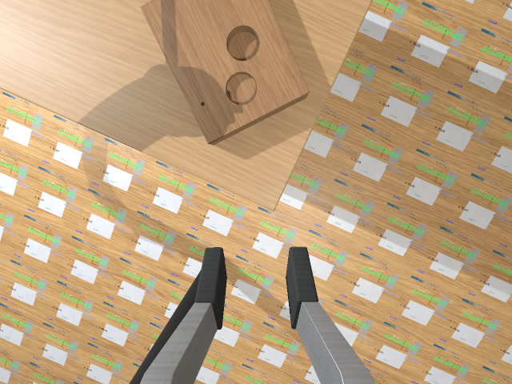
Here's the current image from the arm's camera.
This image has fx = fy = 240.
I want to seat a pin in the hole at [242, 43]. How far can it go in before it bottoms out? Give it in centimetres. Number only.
1.6
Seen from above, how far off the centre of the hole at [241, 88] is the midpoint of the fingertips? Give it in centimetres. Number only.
15.1
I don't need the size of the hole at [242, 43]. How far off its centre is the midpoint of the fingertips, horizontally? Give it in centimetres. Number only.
20.6
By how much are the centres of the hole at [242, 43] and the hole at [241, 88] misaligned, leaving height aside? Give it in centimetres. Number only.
5.6
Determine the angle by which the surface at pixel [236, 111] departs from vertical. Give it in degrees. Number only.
90
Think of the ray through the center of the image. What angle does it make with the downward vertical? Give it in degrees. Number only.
8
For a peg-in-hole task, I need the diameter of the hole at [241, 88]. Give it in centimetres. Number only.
4.3
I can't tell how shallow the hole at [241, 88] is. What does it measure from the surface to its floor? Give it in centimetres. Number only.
0.9
